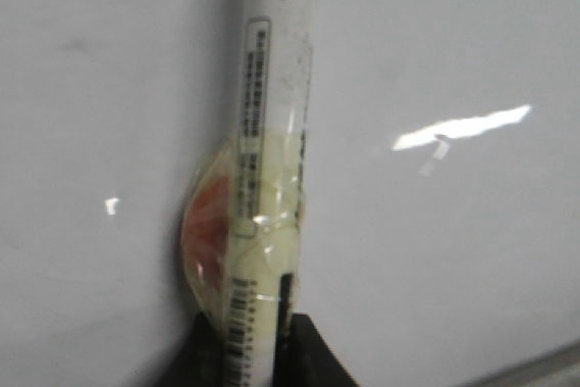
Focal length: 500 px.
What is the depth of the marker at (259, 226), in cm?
10.7
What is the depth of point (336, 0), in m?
0.137
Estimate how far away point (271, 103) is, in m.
0.102
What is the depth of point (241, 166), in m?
0.104
